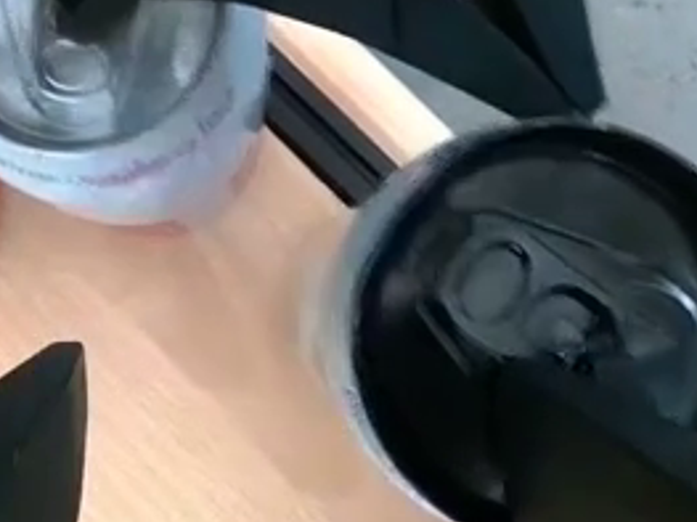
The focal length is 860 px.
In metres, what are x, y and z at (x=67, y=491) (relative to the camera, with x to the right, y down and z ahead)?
(-0.030, 0.025, 0.089)

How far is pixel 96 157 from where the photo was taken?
0.140 metres

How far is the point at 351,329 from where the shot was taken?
11.5cm

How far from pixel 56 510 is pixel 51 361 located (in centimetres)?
1.7

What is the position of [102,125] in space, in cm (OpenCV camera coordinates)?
(-4.1, -2.3, 13.8)

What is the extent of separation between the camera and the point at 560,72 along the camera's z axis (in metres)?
0.124

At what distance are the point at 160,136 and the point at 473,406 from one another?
0.223 feet

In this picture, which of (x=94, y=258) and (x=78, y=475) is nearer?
(x=78, y=475)

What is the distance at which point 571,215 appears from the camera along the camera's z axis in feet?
0.392

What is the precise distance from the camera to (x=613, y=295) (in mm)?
116

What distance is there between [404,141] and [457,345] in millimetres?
154

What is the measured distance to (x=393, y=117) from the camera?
0.263 metres

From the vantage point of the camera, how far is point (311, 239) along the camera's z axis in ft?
0.842

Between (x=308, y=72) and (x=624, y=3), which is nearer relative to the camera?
(x=308, y=72)

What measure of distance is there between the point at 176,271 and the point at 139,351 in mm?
26

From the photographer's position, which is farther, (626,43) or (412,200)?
(626,43)

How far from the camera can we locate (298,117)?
256 mm

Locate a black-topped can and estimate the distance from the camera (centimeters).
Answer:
(560, 332), 11.5 centimeters
